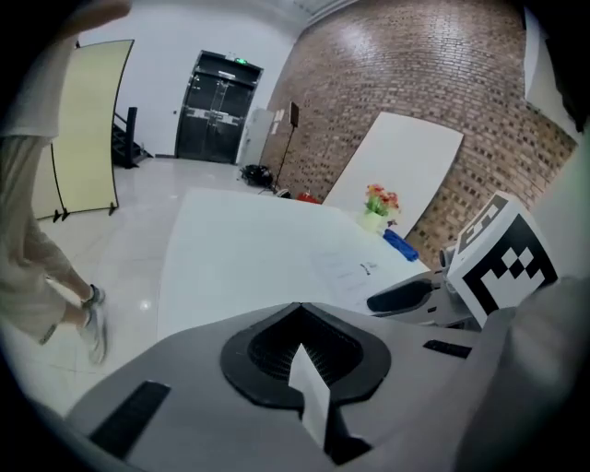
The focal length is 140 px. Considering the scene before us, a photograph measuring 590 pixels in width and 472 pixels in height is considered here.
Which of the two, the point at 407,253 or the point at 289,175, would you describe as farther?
the point at 289,175

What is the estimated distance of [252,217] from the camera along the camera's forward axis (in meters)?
0.313

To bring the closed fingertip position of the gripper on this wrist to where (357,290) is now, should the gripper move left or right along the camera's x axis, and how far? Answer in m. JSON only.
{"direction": "right", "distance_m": 0.097}

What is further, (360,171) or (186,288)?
(360,171)

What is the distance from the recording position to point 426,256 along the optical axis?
96.8cm

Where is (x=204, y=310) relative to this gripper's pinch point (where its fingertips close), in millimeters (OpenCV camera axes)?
(-108, 27, 12)

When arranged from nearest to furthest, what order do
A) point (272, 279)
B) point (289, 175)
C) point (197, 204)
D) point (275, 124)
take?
point (272, 279) < point (197, 204) < point (289, 175) < point (275, 124)

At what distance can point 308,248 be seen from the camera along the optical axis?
287 millimetres

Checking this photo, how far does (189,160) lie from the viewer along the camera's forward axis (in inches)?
128.07

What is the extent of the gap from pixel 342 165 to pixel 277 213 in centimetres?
164.6

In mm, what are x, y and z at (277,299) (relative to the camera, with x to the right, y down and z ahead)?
(-27, 82, 169)

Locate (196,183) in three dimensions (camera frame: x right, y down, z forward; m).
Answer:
(-1.873, -0.953, 2.160)

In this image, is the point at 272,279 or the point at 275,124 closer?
the point at 272,279

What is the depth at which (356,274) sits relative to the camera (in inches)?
10.49

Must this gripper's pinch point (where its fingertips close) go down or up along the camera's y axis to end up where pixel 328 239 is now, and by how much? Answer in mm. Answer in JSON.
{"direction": "up", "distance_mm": 43}

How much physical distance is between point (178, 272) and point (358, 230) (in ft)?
1.728

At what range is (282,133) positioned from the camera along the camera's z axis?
275.9cm

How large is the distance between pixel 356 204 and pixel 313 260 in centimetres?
115.6

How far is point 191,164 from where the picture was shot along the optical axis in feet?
9.971

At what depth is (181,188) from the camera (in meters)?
1.821

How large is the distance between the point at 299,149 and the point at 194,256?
105.58 inches

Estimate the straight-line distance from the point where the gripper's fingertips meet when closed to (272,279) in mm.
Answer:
94

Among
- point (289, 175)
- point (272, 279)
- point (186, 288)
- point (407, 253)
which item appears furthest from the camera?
point (289, 175)

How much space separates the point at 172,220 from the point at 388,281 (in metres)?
1.846

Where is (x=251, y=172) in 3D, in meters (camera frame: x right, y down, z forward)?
(-1.064, -1.419, 2.914)

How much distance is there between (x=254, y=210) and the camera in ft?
1.134

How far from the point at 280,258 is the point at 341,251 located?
16.1cm
